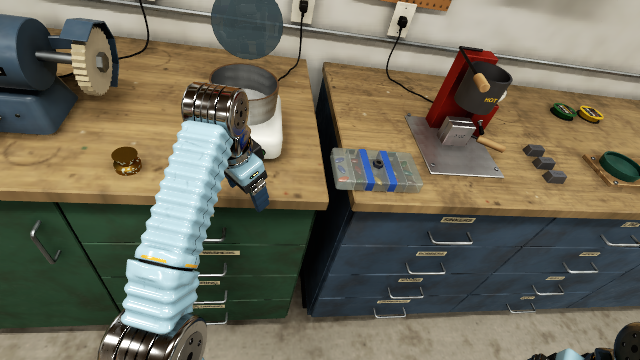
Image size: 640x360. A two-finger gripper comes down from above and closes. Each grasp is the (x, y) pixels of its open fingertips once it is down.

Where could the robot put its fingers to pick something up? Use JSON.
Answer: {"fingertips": [[109, 168], [146, 161]]}

